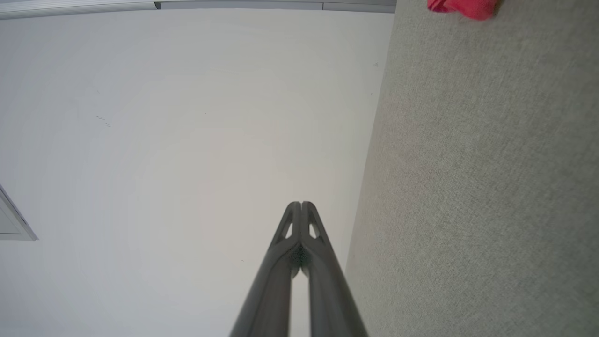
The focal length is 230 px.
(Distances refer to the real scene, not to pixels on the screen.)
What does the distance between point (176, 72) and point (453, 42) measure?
54.8 centimetres

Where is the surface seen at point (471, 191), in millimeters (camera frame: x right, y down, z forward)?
(119, 17, 159)

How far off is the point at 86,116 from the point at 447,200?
0.766 metres

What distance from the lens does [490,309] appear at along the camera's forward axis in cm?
14.4

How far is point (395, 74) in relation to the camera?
0.290 m

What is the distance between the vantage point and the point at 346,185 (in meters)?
0.659

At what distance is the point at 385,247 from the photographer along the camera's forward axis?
29.8cm

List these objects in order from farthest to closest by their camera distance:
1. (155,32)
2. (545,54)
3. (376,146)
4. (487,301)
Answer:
(155,32) > (376,146) > (487,301) > (545,54)

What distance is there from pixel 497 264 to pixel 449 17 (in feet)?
0.613

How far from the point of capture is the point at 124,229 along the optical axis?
2.314 feet

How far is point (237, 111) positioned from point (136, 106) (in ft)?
0.798

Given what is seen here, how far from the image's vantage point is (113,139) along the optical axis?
0.588 meters

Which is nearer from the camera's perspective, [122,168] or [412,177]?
[412,177]

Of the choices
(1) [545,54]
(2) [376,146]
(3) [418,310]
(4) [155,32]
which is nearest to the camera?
(1) [545,54]

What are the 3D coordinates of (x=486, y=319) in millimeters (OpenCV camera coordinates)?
(123, 100, 146)

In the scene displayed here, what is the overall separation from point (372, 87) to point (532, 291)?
0.513 m

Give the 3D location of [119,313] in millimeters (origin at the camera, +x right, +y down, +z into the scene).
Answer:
(-684, 552, 839)

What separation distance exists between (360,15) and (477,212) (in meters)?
0.484

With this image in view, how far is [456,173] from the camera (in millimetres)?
173

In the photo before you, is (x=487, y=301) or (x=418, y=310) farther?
(x=418, y=310)

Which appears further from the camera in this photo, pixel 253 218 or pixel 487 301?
pixel 253 218

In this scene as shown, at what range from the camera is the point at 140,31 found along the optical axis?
0.480 m

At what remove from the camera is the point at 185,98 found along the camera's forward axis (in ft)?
1.814
